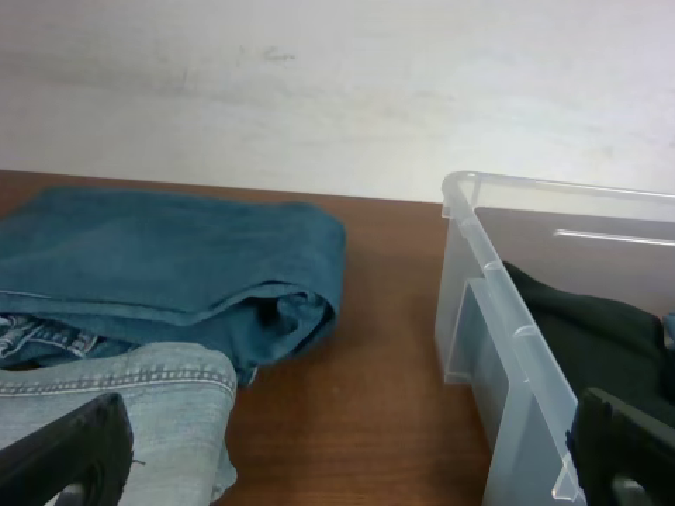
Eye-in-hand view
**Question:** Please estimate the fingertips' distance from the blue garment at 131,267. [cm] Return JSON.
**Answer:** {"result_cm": 29.2}

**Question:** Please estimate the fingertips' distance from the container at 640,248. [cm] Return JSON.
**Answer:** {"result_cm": 36.7}

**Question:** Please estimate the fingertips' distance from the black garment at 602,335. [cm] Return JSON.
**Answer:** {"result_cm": 31.2}

